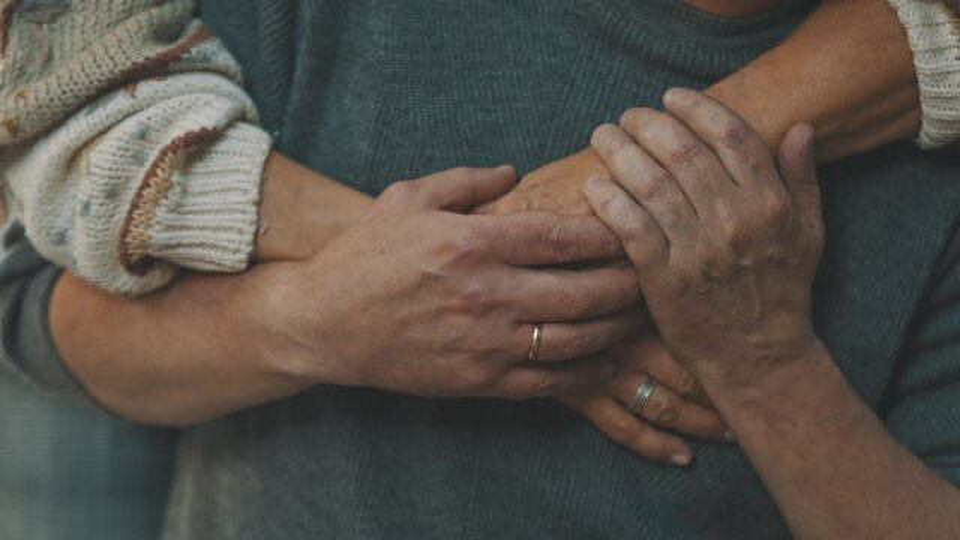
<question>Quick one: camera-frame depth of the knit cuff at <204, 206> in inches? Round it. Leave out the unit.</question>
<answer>38</answer>
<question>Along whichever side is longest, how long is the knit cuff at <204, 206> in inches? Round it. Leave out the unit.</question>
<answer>4</answer>
